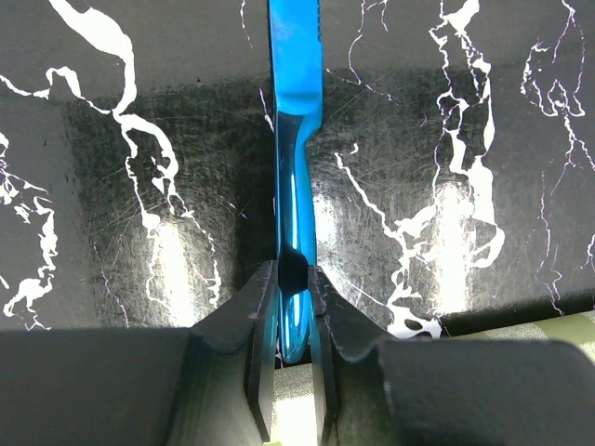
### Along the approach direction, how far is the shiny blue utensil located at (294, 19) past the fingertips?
6.4 cm

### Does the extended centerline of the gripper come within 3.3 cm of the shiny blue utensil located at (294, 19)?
No

